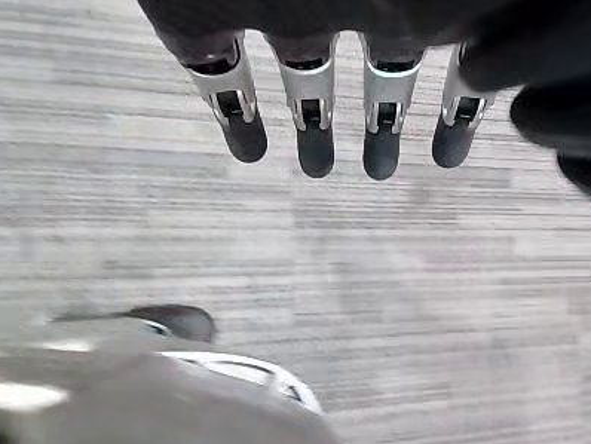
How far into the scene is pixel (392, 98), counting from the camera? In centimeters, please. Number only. 14.1
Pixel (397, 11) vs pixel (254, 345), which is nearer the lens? pixel (397, 11)
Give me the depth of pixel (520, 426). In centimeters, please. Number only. 61.4
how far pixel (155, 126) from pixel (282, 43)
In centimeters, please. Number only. 53.2
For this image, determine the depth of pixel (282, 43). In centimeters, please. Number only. 11.1
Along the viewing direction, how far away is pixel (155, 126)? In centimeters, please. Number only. 61.1
